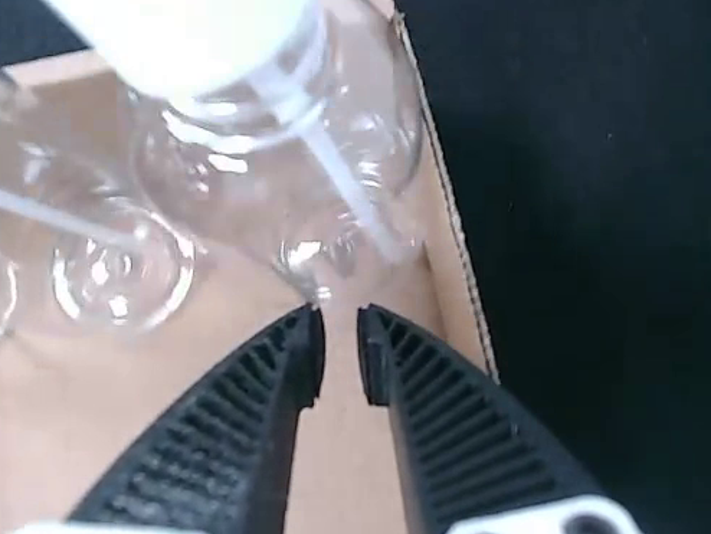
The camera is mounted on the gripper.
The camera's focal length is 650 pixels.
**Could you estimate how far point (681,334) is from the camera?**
About 178 mm from the camera.

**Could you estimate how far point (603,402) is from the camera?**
About 177 mm from the camera.

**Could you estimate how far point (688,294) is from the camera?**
About 180 mm from the camera.

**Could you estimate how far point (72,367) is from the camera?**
About 181 mm from the camera.

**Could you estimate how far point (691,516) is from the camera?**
About 168 mm from the camera.

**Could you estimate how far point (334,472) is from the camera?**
About 170 mm from the camera.

